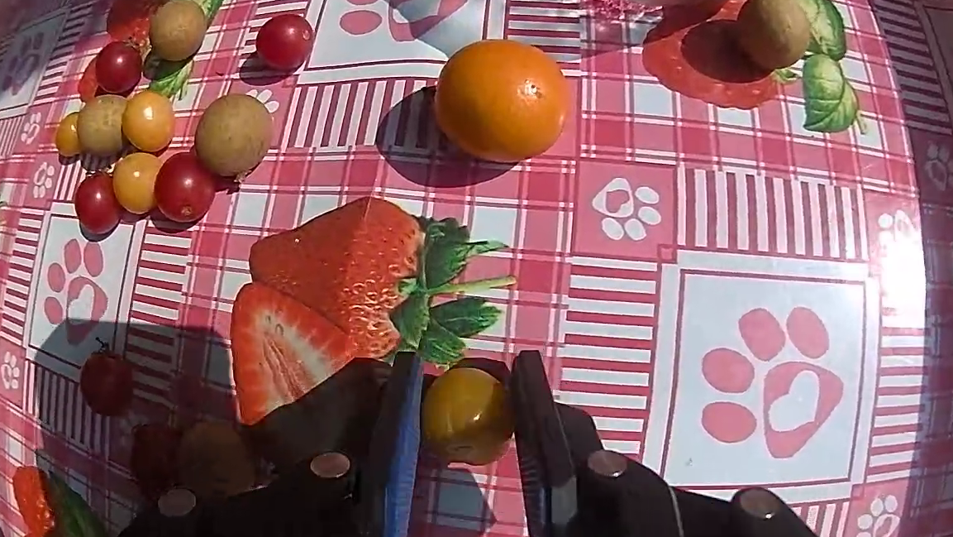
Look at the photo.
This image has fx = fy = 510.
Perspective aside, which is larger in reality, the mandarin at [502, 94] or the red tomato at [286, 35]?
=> mandarin
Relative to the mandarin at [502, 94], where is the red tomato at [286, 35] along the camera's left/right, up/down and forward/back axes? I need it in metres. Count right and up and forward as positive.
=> [-0.071, +0.034, +0.033]
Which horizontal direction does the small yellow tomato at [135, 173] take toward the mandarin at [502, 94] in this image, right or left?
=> right
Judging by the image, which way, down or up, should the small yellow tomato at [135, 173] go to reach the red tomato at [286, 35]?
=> up
